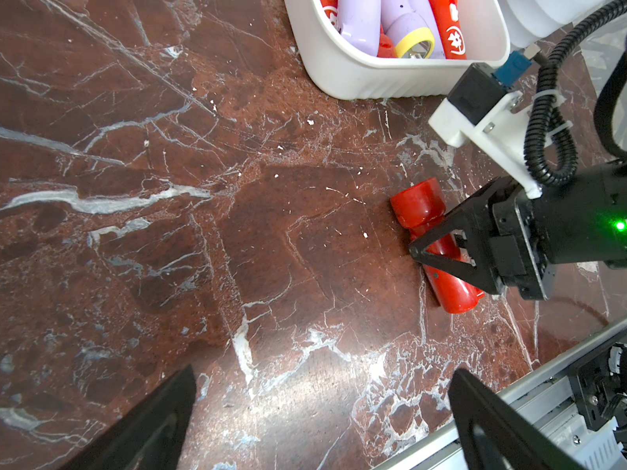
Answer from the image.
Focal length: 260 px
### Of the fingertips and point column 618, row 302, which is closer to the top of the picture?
Point column 618, row 302.

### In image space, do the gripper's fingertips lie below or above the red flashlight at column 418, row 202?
Below.

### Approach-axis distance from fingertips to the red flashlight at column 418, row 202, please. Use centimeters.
17.1 centimeters.

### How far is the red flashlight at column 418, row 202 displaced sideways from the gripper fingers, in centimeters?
Right 9.3 centimeters.

